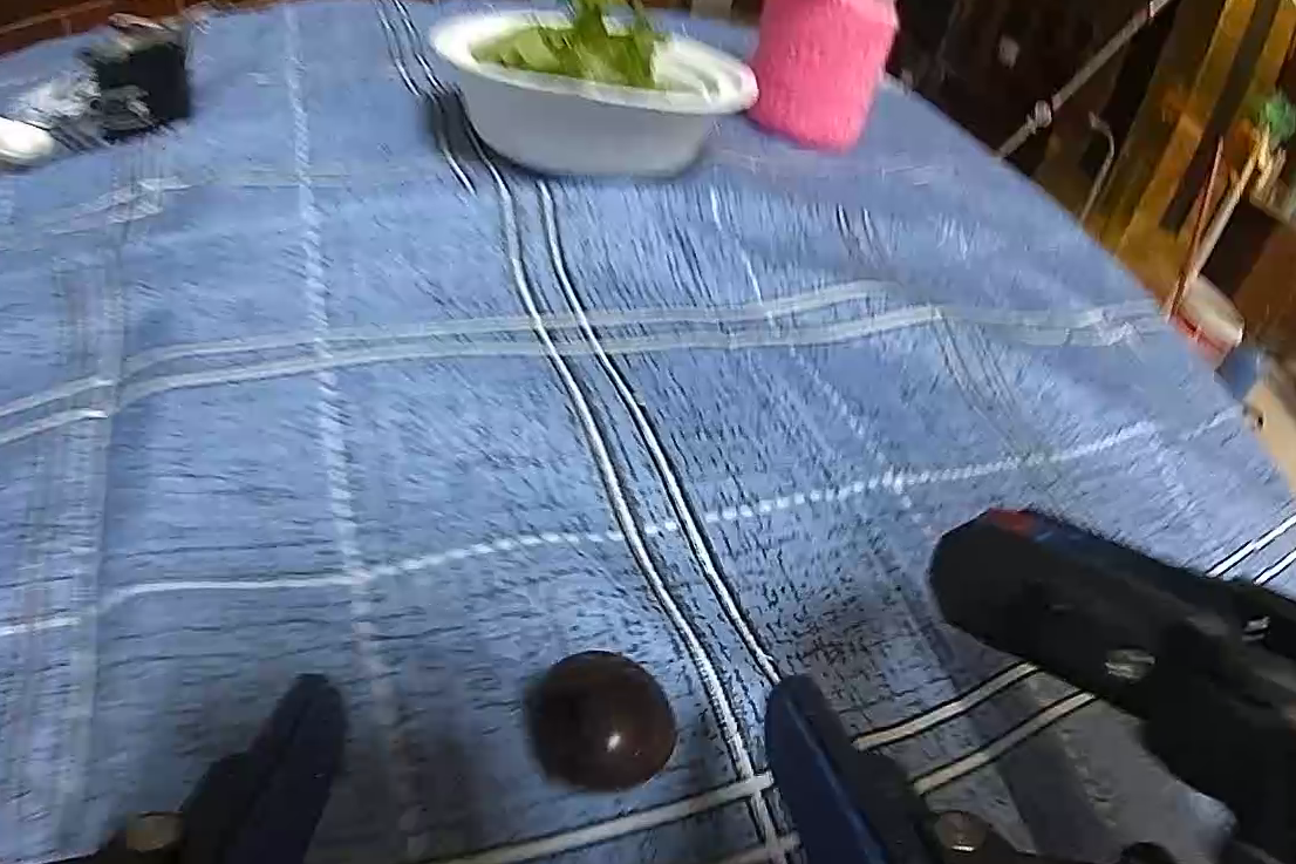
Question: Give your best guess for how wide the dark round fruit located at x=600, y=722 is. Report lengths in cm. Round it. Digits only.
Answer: 3

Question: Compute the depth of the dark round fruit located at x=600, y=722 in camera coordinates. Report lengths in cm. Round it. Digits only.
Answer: 13

